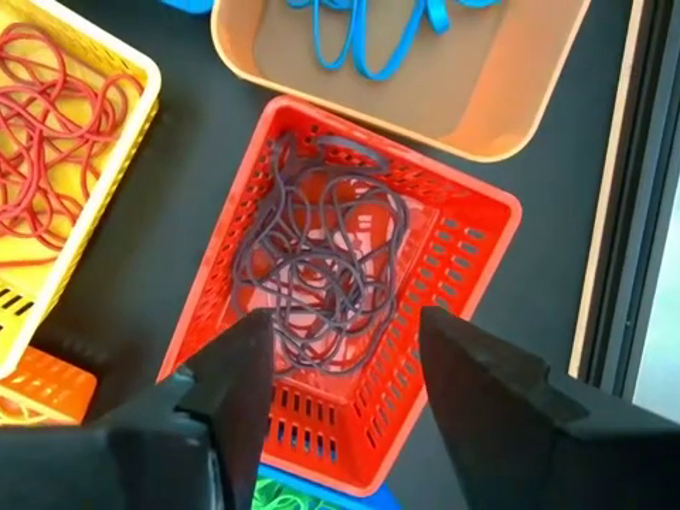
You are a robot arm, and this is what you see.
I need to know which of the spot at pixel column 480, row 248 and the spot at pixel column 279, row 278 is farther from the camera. the spot at pixel column 279, row 278
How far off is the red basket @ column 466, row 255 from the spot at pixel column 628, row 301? 10.7 cm
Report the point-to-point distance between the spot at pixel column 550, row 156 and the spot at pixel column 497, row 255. 8.8 cm
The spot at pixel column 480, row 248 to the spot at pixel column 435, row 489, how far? 16.9 cm
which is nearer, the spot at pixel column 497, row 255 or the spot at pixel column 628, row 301 the spot at pixel column 497, row 255
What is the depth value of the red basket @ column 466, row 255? 21.6 cm
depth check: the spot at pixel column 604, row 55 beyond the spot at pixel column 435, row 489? nope
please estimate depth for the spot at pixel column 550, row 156 25.5 cm
